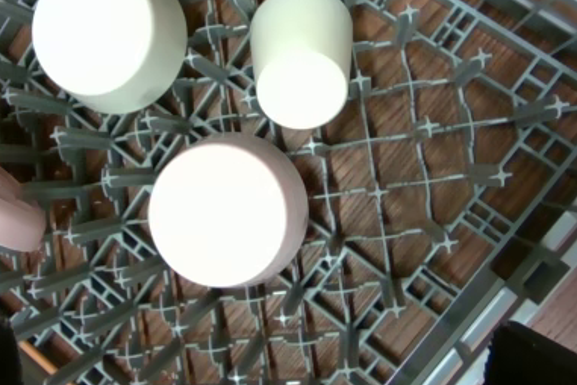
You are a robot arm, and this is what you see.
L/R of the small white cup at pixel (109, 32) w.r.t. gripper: left
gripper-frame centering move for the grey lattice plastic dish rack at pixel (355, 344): right by 7.8 centimeters / down by 21.1 centimeters
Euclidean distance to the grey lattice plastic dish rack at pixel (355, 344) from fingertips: 31.1 centimeters
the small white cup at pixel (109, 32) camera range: 35.5 centimeters
